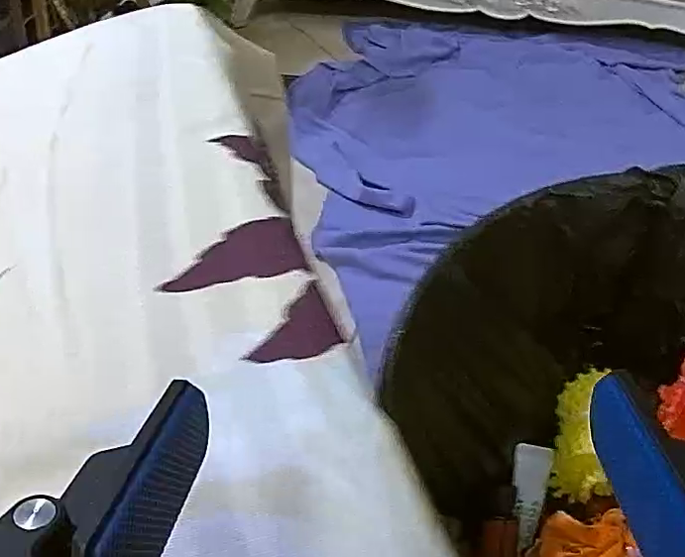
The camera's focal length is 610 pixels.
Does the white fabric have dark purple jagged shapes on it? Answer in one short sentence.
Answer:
Yes, it has dark purple jagged shapes on it.
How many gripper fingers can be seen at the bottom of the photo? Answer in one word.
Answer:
Two
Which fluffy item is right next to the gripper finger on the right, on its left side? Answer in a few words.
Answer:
The yellow fluffy item
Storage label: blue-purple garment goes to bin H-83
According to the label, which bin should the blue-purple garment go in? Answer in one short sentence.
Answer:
It should go in bin H-83.
Along the viewing direction, how far away is the tablecloth at pixel 73,160, in millimetres? Return JSON.
Answer:
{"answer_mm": 254}
